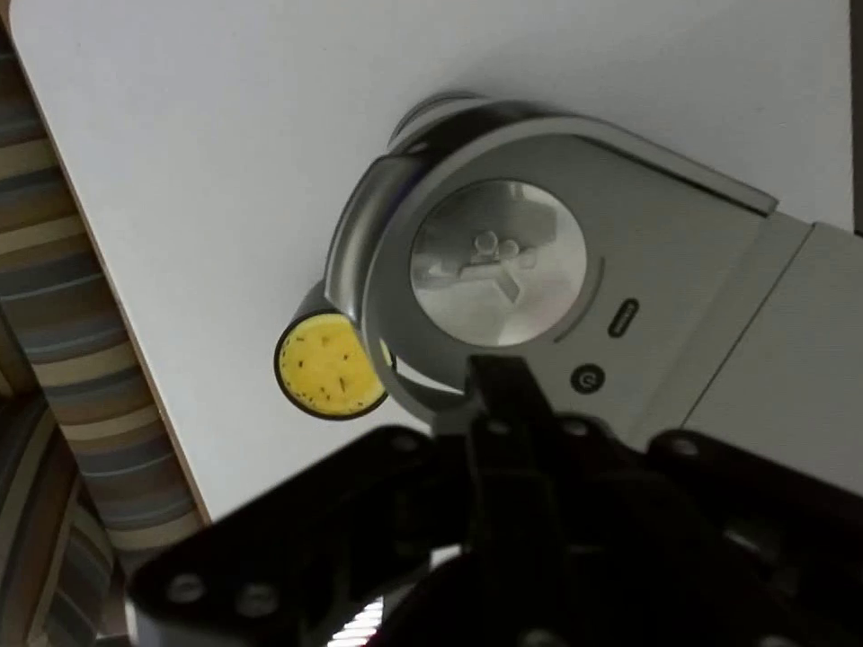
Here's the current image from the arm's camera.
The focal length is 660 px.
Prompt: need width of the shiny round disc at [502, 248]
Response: 6.0 cm.

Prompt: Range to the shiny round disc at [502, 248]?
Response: 22.5 cm.

